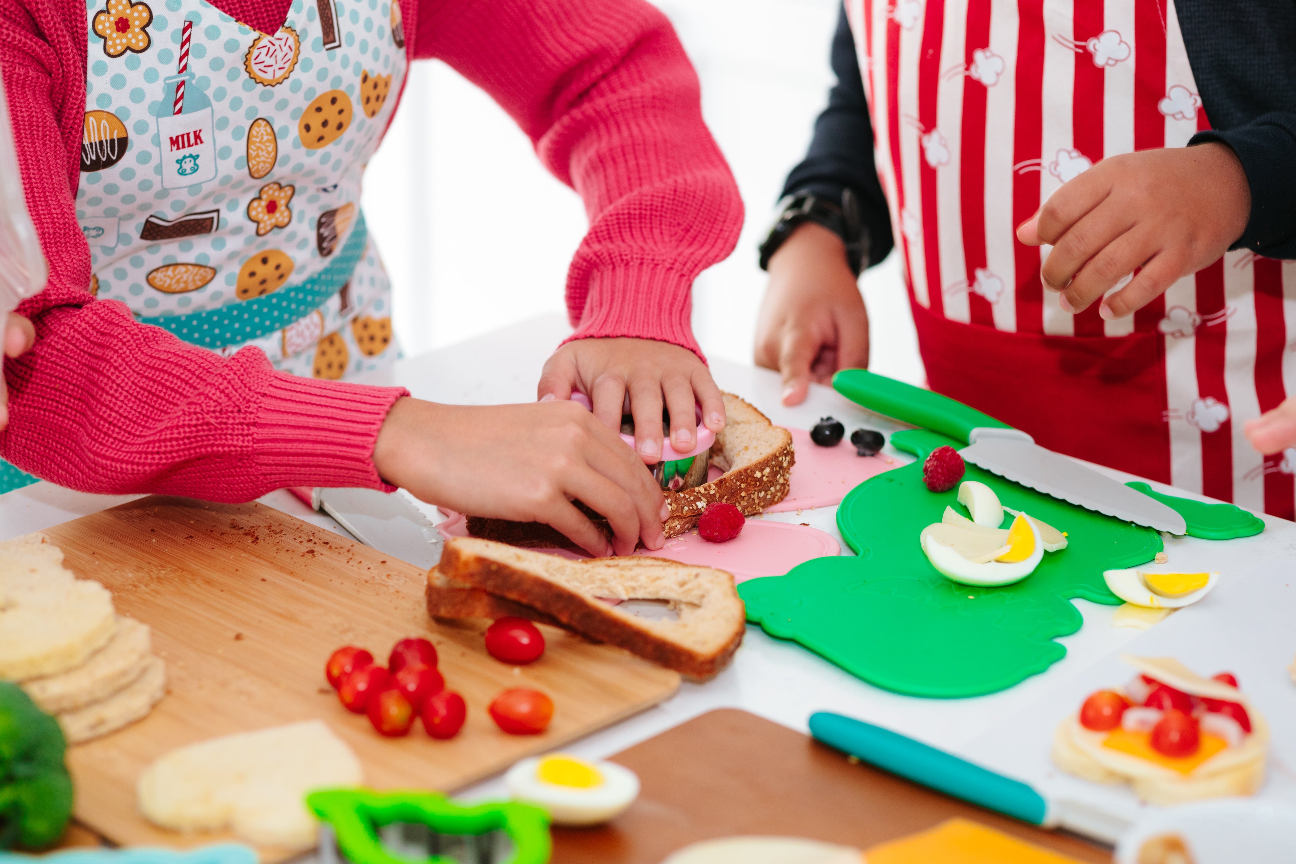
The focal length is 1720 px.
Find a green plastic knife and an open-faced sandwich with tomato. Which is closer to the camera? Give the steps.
Green plastic knife: at (1006, 450), depth: about 103.3 cm
Open-faced sandwich with tomato: at (1166, 735), depth: about 73.3 cm
Comparison: 73.3 < 103.3
Closer: open-faced sandwich with tomato
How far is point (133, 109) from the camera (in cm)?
96.9
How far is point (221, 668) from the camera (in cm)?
80.8
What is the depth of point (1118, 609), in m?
0.882
